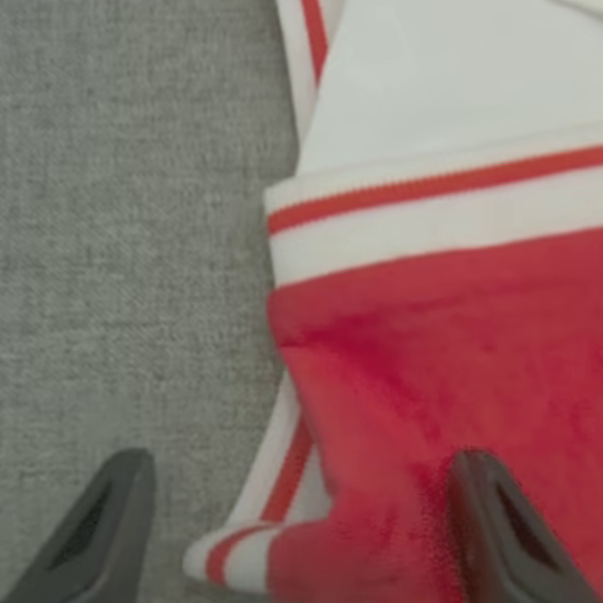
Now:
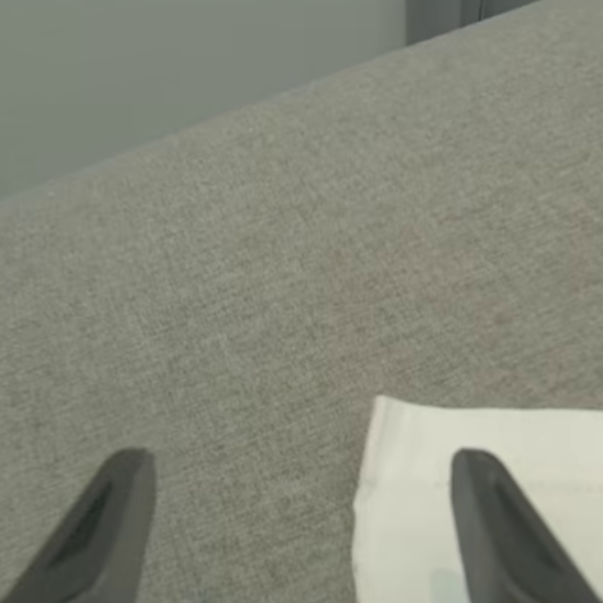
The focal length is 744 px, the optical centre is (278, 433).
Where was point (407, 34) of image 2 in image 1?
out of view
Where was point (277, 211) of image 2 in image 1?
out of view
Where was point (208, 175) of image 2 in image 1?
out of view
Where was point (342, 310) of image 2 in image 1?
out of view
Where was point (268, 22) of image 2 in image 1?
out of view
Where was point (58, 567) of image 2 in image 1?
on the gripper
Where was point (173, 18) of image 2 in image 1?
out of view
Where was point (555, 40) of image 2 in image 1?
out of view
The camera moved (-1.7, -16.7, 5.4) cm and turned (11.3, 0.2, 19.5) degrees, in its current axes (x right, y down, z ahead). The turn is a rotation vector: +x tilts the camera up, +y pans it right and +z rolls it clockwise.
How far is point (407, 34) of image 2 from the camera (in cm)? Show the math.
Same point in image 1: out of view, so can't triangulate
Depth by eye ≈ 53.1 cm
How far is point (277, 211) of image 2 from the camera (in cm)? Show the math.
Same point in image 1: out of view, so can't triangulate
Depth by eye ≈ 20.4 cm
